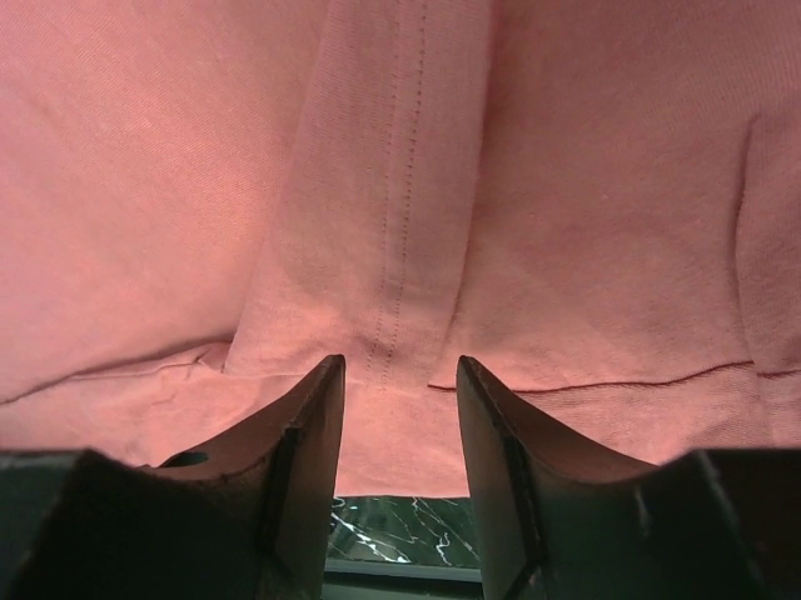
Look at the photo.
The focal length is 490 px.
Laterally, the cloth seen at 254,188 lies away from the gripper tips by 0.047 metres left.
